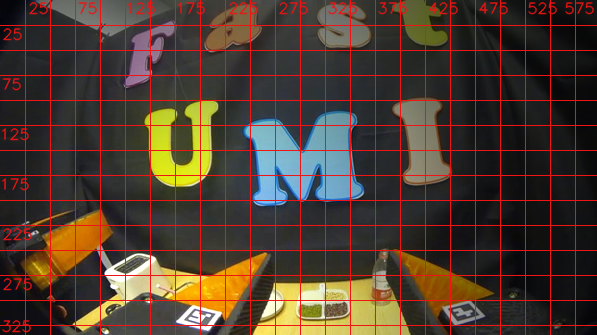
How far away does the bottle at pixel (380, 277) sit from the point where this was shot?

21.7 in

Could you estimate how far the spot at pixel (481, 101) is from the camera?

24.3 in

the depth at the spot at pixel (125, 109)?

29.8 in

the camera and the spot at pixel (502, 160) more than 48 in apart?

no

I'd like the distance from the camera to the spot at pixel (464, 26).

23.8 in

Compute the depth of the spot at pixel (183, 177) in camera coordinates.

29.6 in

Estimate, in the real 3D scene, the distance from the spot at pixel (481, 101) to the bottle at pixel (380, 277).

29.5 in

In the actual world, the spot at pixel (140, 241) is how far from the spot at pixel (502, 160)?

55.8 in

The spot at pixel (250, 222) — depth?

29.6 in

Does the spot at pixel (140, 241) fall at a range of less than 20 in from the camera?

no

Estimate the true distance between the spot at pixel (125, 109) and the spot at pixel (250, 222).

28.9 in

